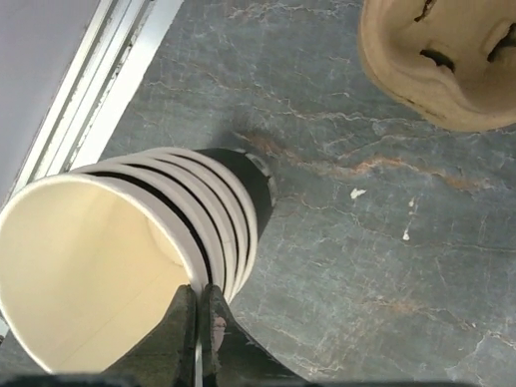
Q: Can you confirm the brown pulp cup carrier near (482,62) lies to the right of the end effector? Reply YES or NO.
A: YES
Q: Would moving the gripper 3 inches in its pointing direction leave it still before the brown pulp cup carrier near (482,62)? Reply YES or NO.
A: YES
